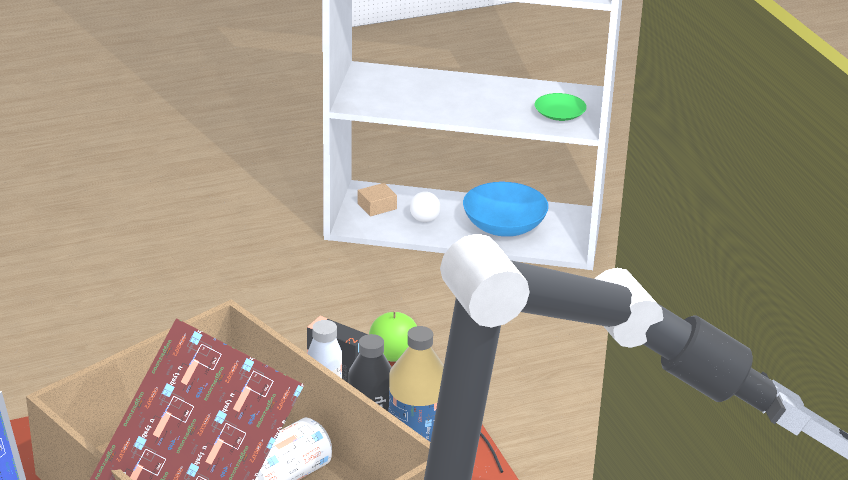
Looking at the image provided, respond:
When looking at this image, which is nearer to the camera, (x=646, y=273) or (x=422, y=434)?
(x=422, y=434)

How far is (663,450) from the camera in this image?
7.918 feet

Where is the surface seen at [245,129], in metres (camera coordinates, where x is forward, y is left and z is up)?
(4.141, 0.423, 0.262)

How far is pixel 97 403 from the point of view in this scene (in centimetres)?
210.9

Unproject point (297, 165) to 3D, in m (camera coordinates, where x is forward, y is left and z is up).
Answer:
(4.010, 0.290, 0.171)

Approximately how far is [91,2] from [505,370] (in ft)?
6.220

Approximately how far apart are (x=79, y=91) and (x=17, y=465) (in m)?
2.472

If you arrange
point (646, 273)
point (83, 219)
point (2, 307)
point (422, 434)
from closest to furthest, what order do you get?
point (422, 434) < point (646, 273) < point (2, 307) < point (83, 219)

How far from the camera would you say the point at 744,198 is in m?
2.077

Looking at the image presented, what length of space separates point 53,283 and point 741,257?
1873 mm

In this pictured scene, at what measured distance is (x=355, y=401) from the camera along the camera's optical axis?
205.7cm

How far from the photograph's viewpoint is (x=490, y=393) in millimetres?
3326

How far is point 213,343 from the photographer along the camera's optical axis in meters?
1.961

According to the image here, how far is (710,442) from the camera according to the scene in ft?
7.468

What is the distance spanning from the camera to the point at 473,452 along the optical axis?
1608 mm

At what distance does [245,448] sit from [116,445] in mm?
142

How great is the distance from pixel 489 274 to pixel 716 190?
0.721 metres

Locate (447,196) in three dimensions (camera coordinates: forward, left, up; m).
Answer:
(3.889, -0.052, 0.097)

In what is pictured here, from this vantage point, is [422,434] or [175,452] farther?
[422,434]

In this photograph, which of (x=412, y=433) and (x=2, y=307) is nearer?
(x=412, y=433)

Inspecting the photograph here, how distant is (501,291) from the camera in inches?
59.08

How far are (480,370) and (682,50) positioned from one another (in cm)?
74.4

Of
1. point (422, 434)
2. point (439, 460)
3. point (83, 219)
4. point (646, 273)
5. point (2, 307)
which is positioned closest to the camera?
point (439, 460)
